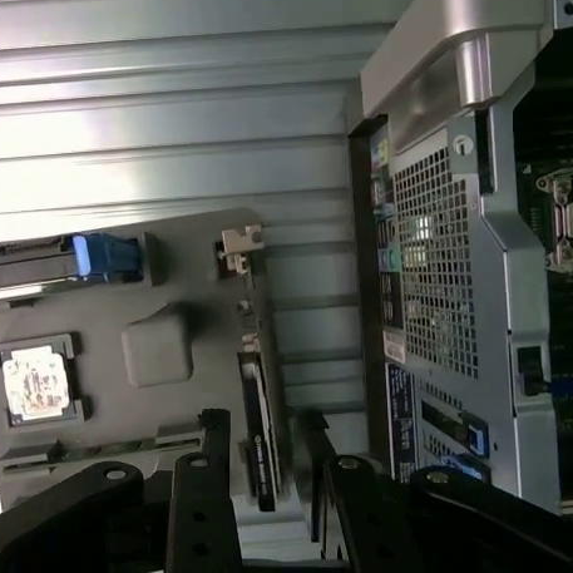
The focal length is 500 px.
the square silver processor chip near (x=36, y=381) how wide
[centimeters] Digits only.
4.3

